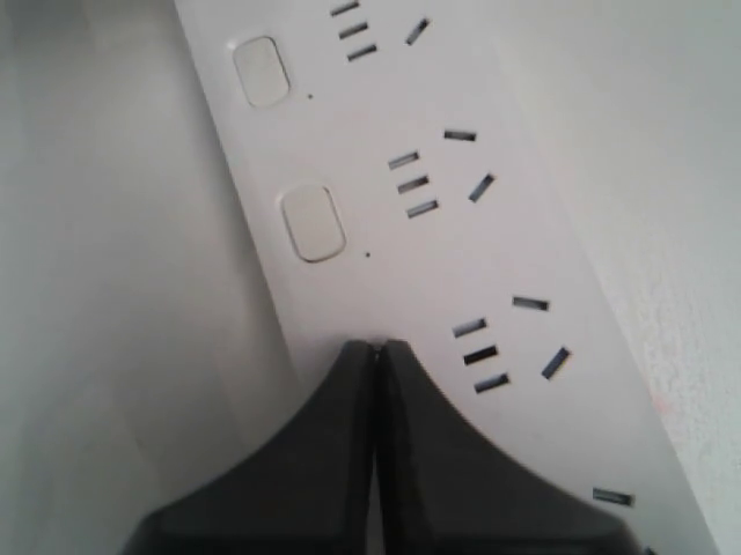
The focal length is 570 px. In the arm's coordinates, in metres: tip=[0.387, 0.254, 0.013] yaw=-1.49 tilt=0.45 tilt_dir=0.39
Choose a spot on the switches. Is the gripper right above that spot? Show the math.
Switches: at (314, 222)
Going straight down, the gripper lands at: (389, 390)
Gap right in the picture ≈ -0.017 m
Gap up in the picture ≈ 0.042 m
Picture right, in the arm's axes = (cos(yaw), sin(yaw)) = (cos(-1.49), sin(-1.49)) = (0.081, -0.997)
Picture up, in the arm's axes = (-sin(yaw), cos(yaw)) = (0.997, 0.081)
Move = gap right × picture right + gap up × picture up = -0.017 × (0.081, -0.997) + 0.042 × (0.997, 0.081) = (0.040, 0.020) m
Target = tip + move = (0.387, 0.254) + (0.040, 0.020) = (0.427, 0.274) m
Length of the move = √(0.040² + 0.020²) = 0.045 m
Lined up (within 0.02 m)? 0.045 ≥ 0.02, so no
